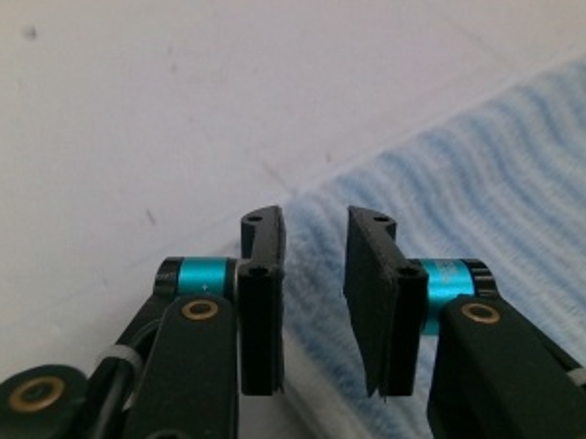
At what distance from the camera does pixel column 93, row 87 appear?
I'd say 15.3 centimeters.
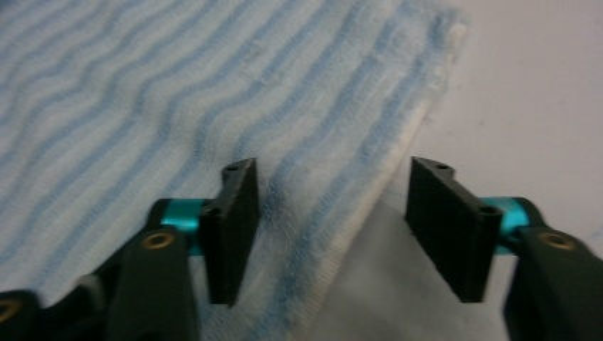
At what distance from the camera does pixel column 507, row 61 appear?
I'd say 13.4 centimeters.
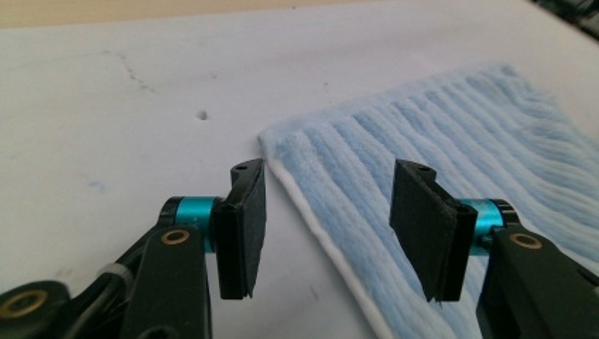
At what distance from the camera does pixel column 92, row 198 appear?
I'd say 12.0 centimeters.
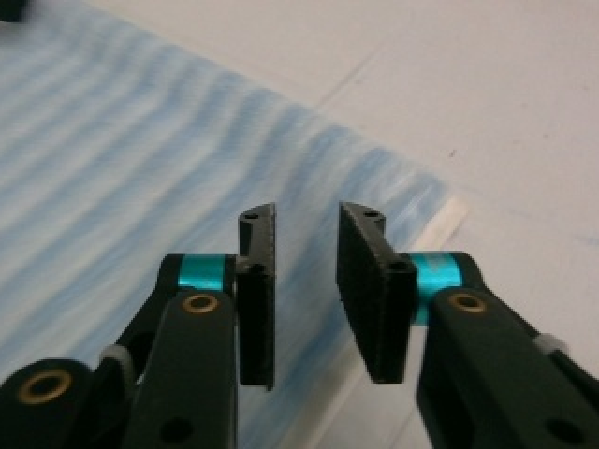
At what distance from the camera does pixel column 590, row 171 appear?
I'd say 16.5 centimeters.
